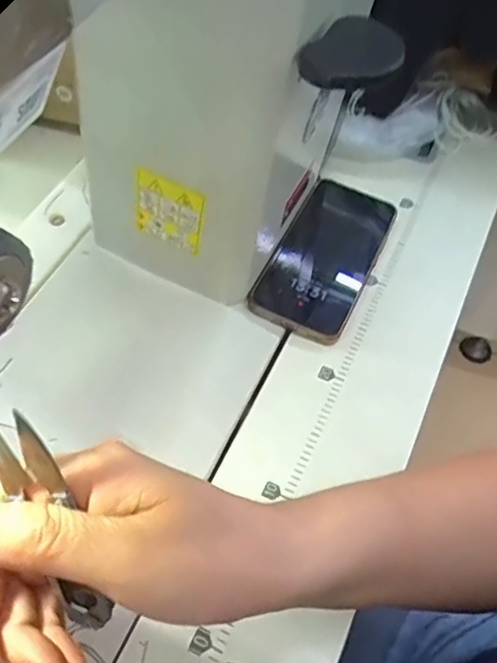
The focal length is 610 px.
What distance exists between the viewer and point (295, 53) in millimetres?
299

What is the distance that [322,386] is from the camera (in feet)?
1.44

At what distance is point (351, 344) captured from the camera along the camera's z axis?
1.483 ft

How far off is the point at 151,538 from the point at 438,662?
0.35 meters

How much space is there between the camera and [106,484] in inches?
8.01

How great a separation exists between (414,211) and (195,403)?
0.879 ft

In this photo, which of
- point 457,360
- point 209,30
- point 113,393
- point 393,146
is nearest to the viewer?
point 209,30

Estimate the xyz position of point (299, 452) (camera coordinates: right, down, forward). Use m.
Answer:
(0.034, 0.082, 0.405)

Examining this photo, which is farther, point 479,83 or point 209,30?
point 479,83

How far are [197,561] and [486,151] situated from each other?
0.52 metres

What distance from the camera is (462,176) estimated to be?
0.57 meters

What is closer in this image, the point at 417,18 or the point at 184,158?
the point at 184,158

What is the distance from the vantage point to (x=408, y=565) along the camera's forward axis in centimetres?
25.8

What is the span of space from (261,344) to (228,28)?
21.7 centimetres

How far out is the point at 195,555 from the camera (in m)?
0.20

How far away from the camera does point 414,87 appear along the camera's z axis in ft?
1.93

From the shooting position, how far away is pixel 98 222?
1.476 feet

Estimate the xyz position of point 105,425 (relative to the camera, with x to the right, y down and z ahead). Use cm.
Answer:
(-9.8, 6.4, 41.0)

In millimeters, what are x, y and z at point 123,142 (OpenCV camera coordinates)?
(-77, -115, 377)

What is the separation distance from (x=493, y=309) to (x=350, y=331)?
0.87 meters

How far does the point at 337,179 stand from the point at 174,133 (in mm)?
223

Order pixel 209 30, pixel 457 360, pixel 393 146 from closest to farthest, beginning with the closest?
pixel 209 30 < pixel 393 146 < pixel 457 360
